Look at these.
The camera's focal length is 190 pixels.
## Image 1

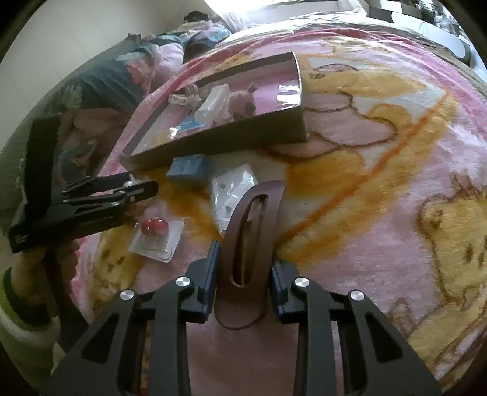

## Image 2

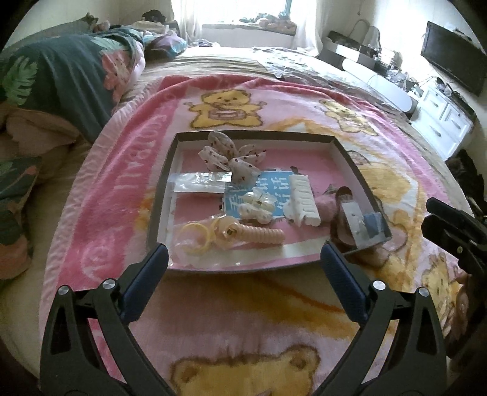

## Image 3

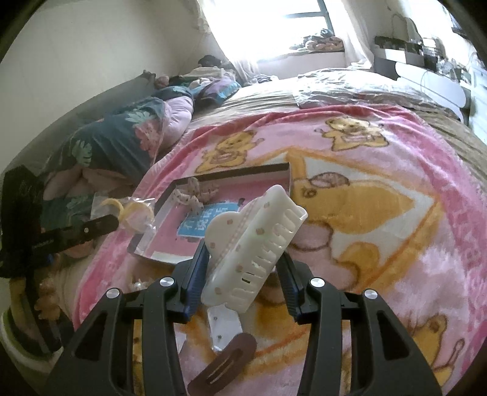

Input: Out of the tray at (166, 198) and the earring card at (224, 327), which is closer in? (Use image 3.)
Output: It looks like the earring card is nearer.
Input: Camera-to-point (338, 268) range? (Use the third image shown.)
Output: I'd say 20.7 cm.
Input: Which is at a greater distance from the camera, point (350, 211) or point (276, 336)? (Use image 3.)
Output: Point (350, 211) is the more distant one.
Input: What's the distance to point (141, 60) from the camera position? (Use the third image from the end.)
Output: I'd say 44.2 cm.
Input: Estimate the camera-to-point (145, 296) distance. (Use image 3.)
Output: Point (145, 296) sits about 6.4 cm away.
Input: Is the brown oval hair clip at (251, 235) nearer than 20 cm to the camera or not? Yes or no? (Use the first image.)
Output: yes
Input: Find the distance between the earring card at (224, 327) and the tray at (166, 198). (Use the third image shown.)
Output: Somewhere around 33.8 cm.
